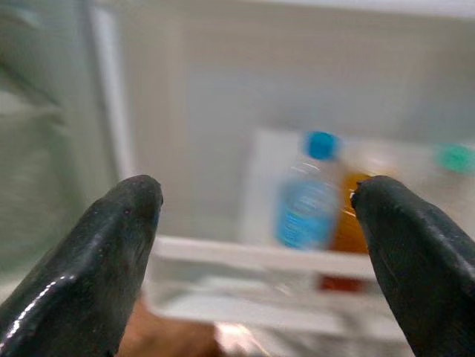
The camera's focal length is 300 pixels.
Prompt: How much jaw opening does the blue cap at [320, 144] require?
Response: about 2.8 cm

